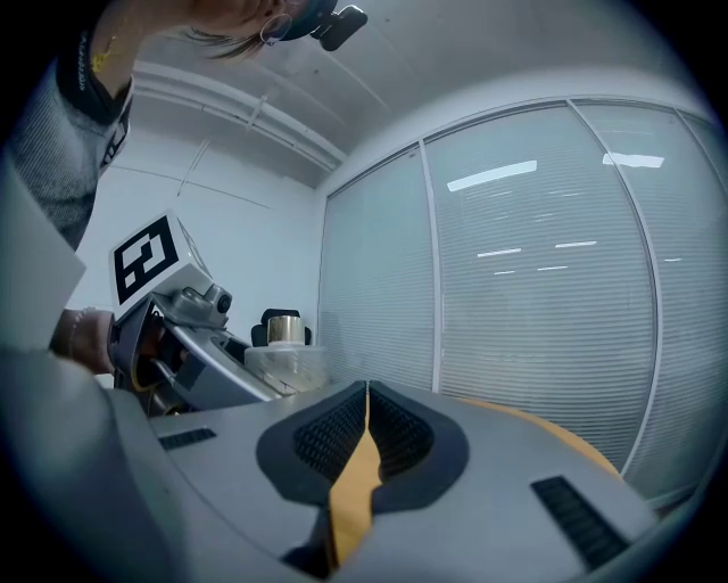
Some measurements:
i need the depth for the spot at [379, 358]
99.7 cm
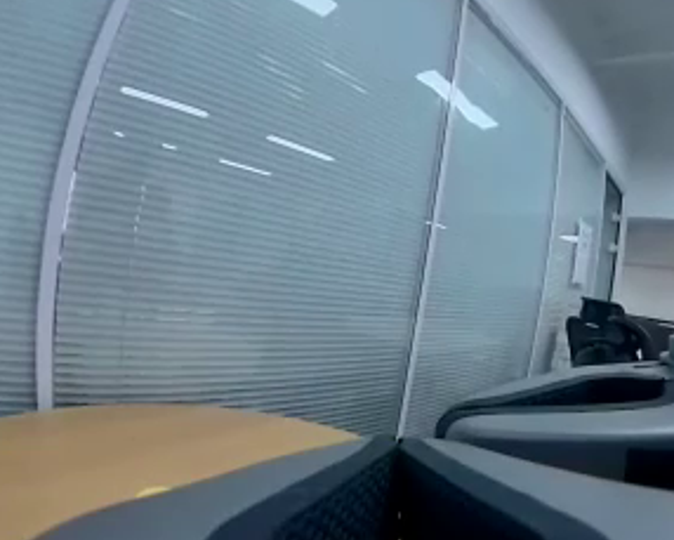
i need the depth for the spot at [583, 166]
206.1 cm
